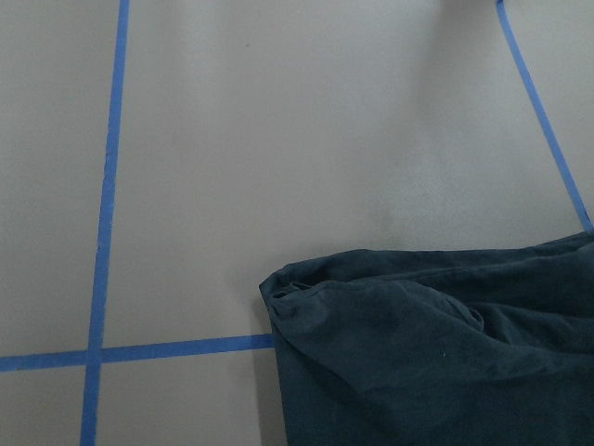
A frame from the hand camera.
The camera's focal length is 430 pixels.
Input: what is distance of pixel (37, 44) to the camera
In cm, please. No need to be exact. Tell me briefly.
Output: The estimated depth of pixel (37, 44) from the camera is 41 cm.
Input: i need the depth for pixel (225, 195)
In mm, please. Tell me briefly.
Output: From where the picture was taken, pixel (225, 195) is about 357 mm away.
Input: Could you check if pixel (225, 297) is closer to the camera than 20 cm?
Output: no
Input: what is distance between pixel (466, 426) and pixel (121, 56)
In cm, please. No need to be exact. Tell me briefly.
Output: The estimated distance from pixel (121, 56) to pixel (466, 426) is 42 cm.
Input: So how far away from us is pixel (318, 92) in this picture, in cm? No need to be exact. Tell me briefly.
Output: The camera sees pixel (318, 92) at a depth of 41 cm.
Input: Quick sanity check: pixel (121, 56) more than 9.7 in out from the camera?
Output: yes
